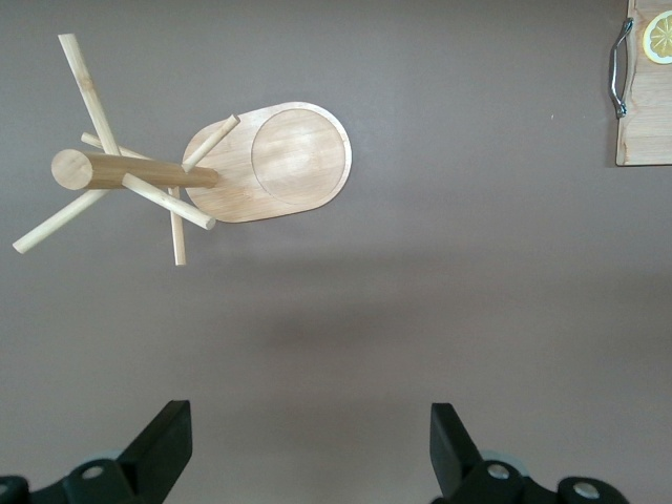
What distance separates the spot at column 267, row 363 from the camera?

57.2 cm

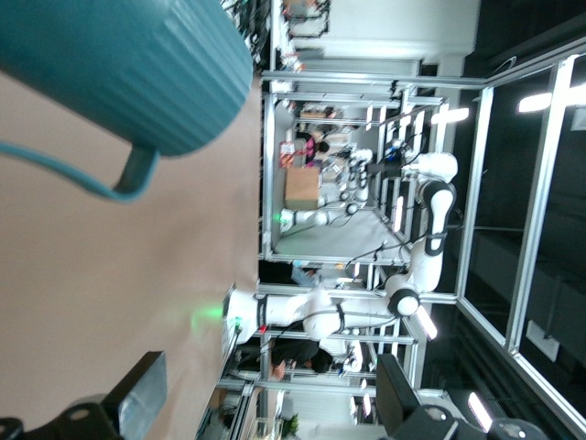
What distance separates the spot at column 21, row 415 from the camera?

39.0 cm

